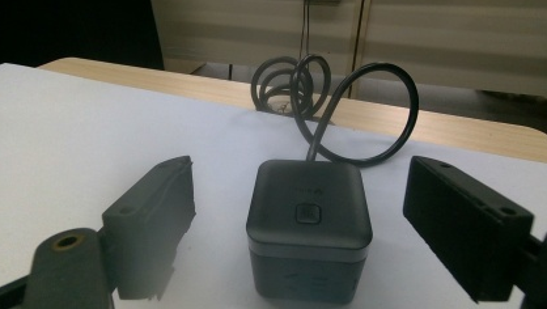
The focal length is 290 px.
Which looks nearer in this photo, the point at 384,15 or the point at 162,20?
the point at 384,15

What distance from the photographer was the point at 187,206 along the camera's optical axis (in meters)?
0.092

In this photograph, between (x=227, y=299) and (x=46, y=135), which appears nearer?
(x=227, y=299)

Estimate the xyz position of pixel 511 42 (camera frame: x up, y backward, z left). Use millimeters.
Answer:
(442, -1117, -938)

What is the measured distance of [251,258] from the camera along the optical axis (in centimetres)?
14.7

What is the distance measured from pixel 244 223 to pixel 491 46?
1.388 meters

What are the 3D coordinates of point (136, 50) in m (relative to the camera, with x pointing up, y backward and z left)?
(0.417, -1.130, 0.547)

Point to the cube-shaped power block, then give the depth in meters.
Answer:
(309, 228), 0.134 meters

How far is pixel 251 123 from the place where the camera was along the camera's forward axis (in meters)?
0.313

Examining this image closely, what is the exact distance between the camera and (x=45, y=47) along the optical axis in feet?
2.745

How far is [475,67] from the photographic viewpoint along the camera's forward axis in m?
1.204

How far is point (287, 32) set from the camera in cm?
132.4

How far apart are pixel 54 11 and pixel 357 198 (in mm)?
1063

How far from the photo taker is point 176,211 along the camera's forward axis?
83mm

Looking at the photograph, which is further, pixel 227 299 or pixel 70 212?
pixel 70 212

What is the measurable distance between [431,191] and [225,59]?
5.053 ft

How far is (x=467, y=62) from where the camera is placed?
1201 millimetres

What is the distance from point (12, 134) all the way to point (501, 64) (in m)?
1.546
